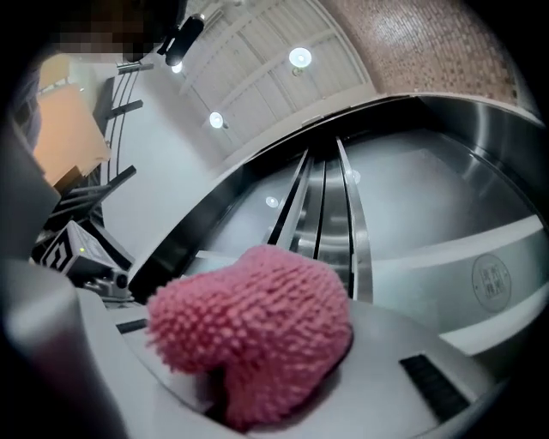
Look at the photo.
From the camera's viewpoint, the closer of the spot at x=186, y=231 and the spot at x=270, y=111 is the spot at x=186, y=231.
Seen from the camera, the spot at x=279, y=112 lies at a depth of three thousand three hundred seventy-four millimetres.
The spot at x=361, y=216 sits two hundred fifty-eight millimetres from the camera.
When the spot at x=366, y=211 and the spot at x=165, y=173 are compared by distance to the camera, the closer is the spot at x=366, y=211.
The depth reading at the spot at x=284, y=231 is four hundred thirty-three millimetres.
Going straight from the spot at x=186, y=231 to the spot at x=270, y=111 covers four thousand three hundred seventy-seven millimetres.
